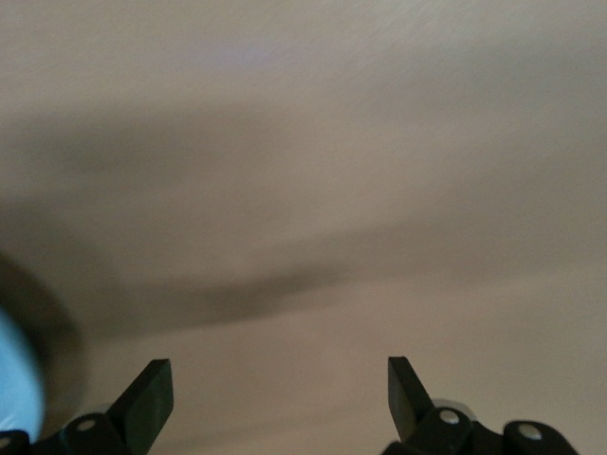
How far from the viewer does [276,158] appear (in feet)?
0.667

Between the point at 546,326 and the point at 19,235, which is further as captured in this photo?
the point at 546,326

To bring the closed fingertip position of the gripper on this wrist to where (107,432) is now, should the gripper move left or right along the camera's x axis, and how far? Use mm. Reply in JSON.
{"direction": "left", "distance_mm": 43}

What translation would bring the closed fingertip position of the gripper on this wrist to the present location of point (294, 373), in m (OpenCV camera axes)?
(0.002, 0.047, 0.105)

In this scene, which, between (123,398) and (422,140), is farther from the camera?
(422,140)

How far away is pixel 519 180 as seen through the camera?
22.6cm

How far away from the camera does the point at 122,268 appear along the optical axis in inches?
8.67

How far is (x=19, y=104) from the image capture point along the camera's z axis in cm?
17.8

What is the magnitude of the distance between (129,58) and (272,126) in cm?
7.6

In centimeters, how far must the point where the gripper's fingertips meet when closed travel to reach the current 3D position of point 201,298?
9.0

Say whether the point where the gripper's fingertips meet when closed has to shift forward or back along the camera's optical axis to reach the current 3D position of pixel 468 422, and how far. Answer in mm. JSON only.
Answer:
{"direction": "back", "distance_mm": 62}

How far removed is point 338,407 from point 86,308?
0.640 feet

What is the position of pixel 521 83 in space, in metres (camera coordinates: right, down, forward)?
(0.119, -0.081, 0.202)

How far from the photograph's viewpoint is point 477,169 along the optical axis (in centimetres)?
21.9

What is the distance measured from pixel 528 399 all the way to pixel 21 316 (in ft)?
1.255

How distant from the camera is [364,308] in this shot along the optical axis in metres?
0.250

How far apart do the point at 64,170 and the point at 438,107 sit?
0.205 m

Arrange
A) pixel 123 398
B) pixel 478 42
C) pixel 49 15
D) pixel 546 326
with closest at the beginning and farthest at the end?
pixel 123 398 → pixel 49 15 → pixel 478 42 → pixel 546 326

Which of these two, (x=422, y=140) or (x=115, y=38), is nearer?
(x=115, y=38)

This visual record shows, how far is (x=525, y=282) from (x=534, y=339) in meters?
0.057

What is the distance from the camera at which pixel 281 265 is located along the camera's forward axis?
0.230 metres

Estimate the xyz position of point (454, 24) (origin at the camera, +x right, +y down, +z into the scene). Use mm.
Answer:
(76, -104, 185)

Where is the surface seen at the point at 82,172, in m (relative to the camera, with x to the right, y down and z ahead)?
(-0.119, -0.030, 0.195)

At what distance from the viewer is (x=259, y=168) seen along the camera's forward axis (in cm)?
20.4

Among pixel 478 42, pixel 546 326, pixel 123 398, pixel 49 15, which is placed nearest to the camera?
pixel 123 398

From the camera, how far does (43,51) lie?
170mm

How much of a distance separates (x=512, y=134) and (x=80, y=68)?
0.768ft
